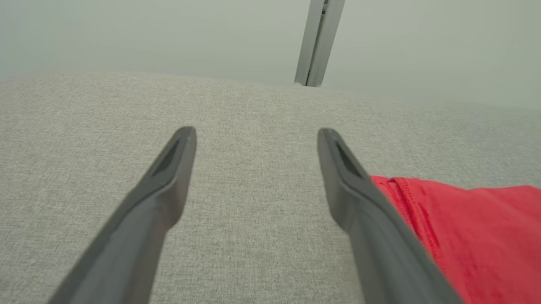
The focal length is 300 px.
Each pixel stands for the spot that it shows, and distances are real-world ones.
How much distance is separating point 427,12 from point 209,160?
0.690 meters

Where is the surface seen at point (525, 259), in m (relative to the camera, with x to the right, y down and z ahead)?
(0.166, 0.070, 0.207)

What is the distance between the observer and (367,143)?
34.7 cm

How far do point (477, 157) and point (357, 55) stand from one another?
46.7 cm

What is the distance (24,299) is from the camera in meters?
0.174

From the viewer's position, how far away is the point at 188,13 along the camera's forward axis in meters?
0.656

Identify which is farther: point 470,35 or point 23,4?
point 470,35

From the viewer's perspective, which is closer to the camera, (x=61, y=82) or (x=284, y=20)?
(x=61, y=82)

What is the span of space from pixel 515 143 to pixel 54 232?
0.526 m

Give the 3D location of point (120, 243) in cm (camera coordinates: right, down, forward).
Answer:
(-3.2, 2.0, 6.4)

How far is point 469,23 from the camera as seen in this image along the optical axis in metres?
0.728

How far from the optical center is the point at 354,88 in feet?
2.649

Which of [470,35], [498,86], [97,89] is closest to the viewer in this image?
[97,89]

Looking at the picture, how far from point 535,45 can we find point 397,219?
101.6cm

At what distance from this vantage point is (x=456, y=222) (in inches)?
8.61

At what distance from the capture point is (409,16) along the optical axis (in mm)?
704

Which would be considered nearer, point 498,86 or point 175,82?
point 175,82

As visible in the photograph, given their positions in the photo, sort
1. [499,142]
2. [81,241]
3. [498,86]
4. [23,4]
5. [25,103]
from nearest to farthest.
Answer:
1. [81,241]
2. [25,103]
3. [499,142]
4. [23,4]
5. [498,86]

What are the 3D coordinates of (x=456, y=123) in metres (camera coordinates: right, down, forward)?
(0.260, -0.042, 0.432)

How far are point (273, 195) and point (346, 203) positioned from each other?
0.185m

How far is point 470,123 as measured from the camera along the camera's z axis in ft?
1.452

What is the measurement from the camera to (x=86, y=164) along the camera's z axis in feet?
0.856

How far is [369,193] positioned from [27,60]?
3.010 feet
